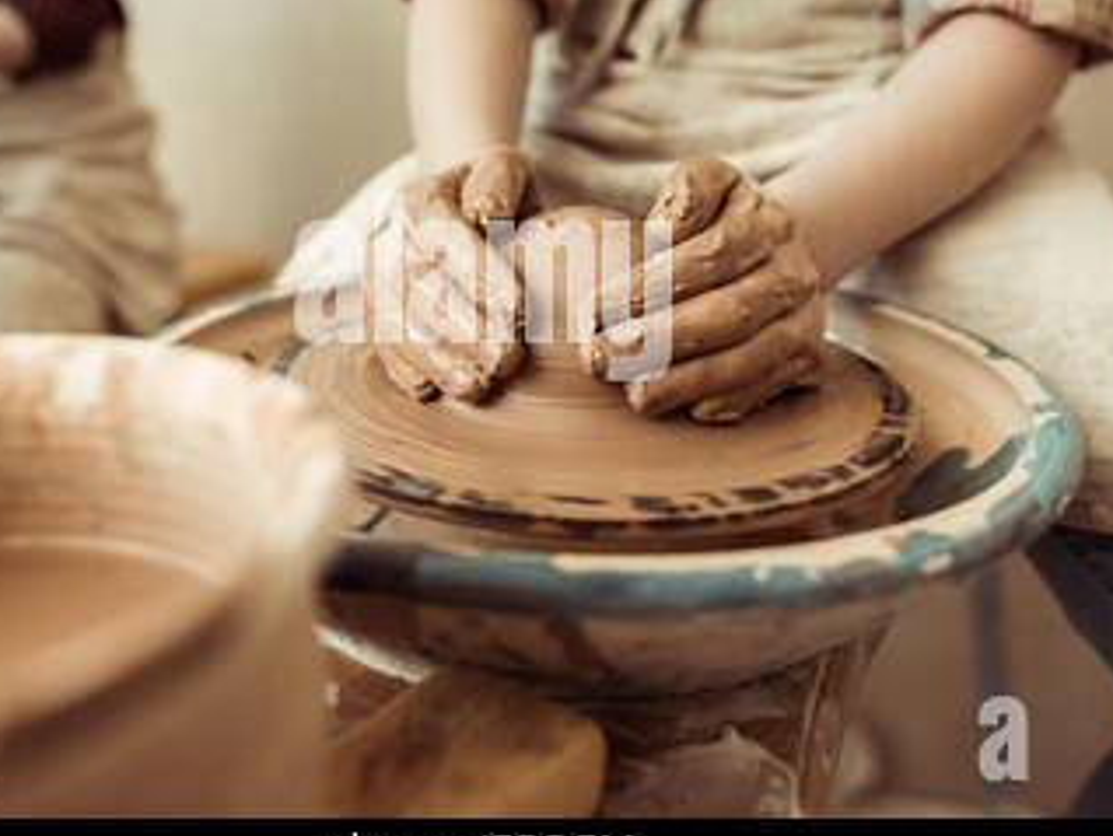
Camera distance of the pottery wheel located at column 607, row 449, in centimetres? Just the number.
68.0
